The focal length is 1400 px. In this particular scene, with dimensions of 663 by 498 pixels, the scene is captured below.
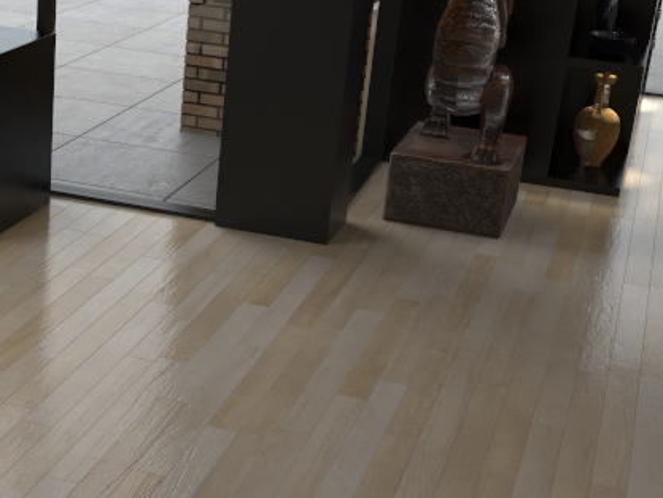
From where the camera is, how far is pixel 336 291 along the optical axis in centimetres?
535

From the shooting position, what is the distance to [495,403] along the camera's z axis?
454cm

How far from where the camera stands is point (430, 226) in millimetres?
6227

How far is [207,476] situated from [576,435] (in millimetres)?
1209

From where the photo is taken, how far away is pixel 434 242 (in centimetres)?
604

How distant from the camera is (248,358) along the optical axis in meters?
4.66

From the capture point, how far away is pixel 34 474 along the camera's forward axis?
12.3 ft

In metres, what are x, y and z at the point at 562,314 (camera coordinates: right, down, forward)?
(0.85, 0.25, 5.38)

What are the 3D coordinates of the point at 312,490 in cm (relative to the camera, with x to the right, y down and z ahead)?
(-5, 66, 385)

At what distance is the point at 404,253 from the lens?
19.2ft

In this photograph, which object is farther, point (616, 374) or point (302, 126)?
point (302, 126)

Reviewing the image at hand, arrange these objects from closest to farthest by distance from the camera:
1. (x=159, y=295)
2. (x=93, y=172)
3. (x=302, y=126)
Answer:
(x=159, y=295) < (x=302, y=126) < (x=93, y=172)

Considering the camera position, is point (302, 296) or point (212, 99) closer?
point (302, 296)

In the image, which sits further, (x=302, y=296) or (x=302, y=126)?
(x=302, y=126)

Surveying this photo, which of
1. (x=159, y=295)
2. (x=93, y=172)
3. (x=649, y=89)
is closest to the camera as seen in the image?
(x=159, y=295)

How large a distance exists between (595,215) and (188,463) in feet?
10.7

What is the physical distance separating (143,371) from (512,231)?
2346mm

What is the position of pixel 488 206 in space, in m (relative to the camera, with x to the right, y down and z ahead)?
(0.66, -0.18, 6.14)

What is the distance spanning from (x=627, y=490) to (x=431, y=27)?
11.2 feet

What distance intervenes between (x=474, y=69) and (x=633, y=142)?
2276mm

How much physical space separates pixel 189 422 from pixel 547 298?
1.88m

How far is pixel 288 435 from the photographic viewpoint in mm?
4157

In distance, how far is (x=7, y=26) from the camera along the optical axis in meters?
5.83
